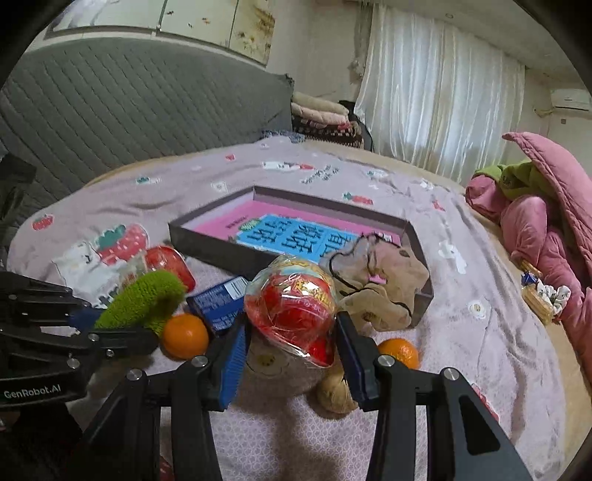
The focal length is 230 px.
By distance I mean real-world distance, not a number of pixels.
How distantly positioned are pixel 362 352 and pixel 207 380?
0.201 feet

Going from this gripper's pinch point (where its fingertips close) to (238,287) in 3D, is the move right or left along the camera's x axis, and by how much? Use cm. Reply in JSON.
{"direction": "left", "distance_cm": 4.8}

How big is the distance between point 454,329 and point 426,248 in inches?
7.28

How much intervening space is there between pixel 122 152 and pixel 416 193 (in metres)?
1.005

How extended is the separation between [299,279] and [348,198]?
0.448 meters

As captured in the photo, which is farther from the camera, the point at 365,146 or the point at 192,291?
the point at 365,146

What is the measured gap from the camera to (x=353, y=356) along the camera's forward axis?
0.270 feet

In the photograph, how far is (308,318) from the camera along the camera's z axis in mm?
99

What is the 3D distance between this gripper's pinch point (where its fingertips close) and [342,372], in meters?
0.047

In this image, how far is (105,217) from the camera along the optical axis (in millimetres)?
287

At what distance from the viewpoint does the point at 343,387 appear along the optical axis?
0.123 metres

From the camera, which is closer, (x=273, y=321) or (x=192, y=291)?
(x=273, y=321)

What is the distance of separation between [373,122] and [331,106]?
0.899 metres

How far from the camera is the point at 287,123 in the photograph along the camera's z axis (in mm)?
1681

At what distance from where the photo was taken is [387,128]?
7.238 ft

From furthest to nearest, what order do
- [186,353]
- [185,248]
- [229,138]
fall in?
[229,138], [185,248], [186,353]

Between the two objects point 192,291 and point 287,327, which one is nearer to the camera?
point 287,327

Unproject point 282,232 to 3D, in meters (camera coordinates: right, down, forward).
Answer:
(-0.017, -0.037, 0.320)

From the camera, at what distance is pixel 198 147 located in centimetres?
88.9

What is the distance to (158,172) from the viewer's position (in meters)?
0.527

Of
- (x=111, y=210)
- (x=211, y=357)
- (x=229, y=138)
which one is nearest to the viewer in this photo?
(x=211, y=357)

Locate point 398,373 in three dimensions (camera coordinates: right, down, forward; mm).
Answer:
(37, 41, 68)

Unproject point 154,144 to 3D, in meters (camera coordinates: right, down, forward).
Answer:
(-0.531, -0.435, 0.666)

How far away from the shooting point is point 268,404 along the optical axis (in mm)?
128

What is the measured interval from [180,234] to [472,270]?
44.8 cm

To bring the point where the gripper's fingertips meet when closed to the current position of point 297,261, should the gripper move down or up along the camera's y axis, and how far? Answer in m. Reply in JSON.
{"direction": "up", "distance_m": 0.035}

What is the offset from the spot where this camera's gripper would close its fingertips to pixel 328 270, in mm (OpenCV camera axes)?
(21, -29, 15)
